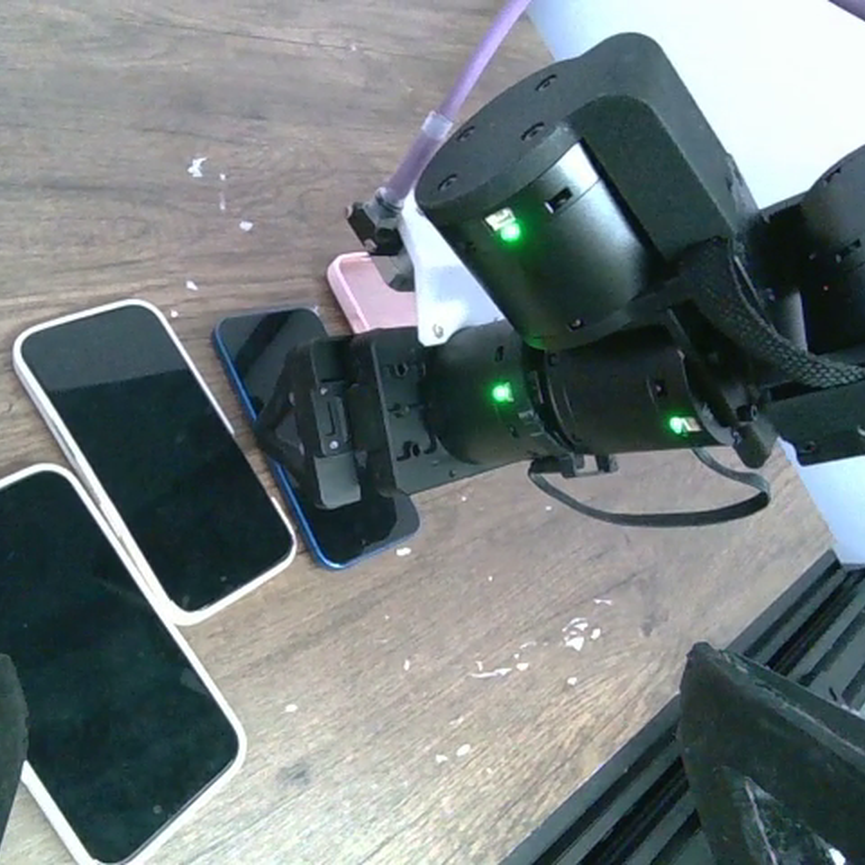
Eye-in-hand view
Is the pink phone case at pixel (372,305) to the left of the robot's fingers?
No.
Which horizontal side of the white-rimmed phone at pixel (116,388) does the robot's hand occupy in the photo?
Right.
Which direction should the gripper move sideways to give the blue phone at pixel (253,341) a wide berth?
Right.
